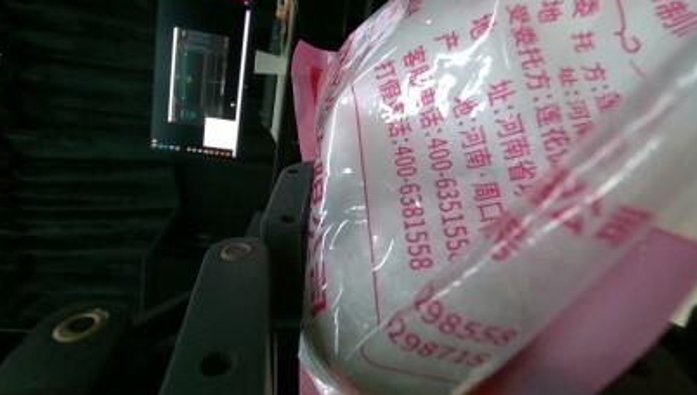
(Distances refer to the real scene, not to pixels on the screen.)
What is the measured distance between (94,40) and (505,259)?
7.257 ft

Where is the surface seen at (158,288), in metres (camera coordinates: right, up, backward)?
(-0.748, -0.359, -1.479)

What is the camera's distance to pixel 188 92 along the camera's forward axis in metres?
1.587

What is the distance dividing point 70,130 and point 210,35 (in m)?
0.910

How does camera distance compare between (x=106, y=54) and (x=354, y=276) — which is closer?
(x=354, y=276)

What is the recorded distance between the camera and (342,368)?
75mm

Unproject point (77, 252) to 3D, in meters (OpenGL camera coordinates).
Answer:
(-1.433, -0.288, -1.975)

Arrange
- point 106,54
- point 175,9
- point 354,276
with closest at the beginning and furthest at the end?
point 354,276 → point 175,9 → point 106,54

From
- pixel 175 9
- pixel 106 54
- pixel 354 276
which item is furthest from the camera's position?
pixel 106 54

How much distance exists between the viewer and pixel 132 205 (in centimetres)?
195.6

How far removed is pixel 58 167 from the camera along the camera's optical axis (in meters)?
1.866

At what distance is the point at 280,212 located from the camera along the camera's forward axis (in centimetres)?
9.4

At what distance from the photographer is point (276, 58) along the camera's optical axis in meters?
1.310

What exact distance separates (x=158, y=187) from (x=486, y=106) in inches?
83.80

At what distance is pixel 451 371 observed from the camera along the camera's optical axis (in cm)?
7.0

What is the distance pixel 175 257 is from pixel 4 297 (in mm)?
1243

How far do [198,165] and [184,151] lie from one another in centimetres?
16.5

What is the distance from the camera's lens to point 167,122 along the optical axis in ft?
5.256

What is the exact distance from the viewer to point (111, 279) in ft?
6.659

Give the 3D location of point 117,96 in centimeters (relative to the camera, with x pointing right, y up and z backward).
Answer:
(-113.1, 49.6, -182.2)

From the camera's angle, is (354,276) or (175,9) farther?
(175,9)

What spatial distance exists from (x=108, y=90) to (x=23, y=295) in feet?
3.898
